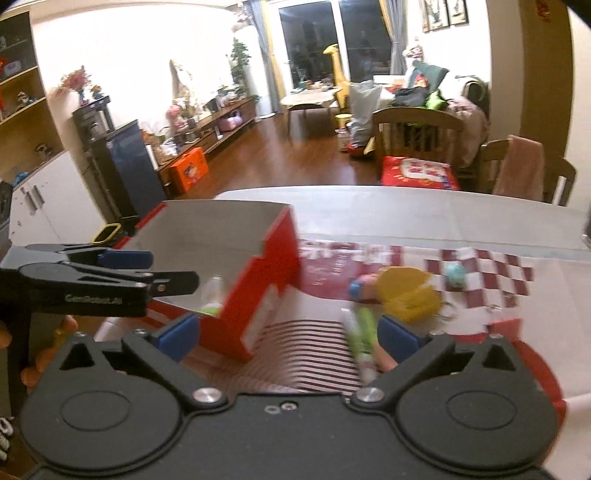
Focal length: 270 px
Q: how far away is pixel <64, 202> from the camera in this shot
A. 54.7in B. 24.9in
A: A
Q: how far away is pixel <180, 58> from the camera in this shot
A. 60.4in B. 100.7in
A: B
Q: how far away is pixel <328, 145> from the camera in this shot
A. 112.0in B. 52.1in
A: A
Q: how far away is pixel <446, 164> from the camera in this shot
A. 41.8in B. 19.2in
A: A
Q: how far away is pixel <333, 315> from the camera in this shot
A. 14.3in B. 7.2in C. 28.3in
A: A
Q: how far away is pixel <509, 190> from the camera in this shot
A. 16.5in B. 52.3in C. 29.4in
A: C
